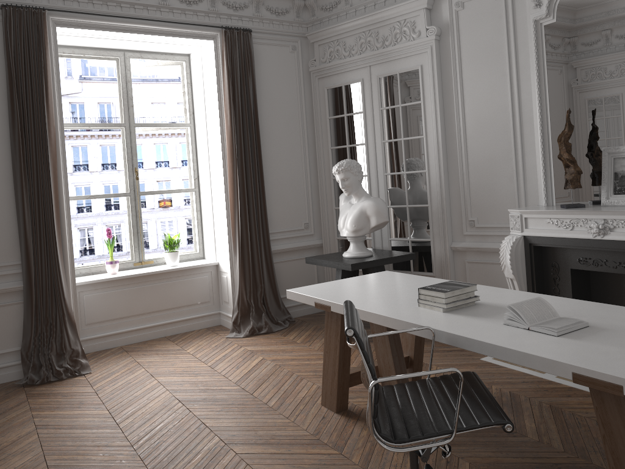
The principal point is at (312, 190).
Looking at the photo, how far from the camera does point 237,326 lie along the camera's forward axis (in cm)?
543

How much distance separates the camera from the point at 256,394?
12.6 ft

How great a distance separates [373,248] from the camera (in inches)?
219

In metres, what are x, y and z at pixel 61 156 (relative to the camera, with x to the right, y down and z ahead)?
(-2.20, -0.30, 4.74)

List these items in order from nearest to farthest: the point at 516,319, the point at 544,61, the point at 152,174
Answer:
the point at 516,319 → the point at 544,61 → the point at 152,174

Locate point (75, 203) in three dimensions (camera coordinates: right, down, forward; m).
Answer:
(-3.55, 0.19, 8.11)

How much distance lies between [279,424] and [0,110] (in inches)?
135

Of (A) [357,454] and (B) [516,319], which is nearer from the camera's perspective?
(B) [516,319]

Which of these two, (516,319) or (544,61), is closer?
(516,319)

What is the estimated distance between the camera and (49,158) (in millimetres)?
4619

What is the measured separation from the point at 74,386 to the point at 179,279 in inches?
63.6

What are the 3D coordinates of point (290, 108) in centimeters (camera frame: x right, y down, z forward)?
(-24, -92, 603)

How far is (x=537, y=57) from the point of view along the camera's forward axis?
440cm

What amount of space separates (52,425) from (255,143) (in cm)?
317

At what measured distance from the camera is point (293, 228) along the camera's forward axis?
19.7 ft

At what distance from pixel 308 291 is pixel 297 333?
1.88 meters

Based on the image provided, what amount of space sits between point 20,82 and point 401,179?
3.55m

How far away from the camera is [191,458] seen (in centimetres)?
296

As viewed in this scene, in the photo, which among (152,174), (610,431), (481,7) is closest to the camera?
(610,431)

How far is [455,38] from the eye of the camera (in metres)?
4.99

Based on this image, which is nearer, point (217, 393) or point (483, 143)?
point (217, 393)

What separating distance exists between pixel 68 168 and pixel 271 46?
404cm

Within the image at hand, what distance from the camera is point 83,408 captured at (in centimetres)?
379
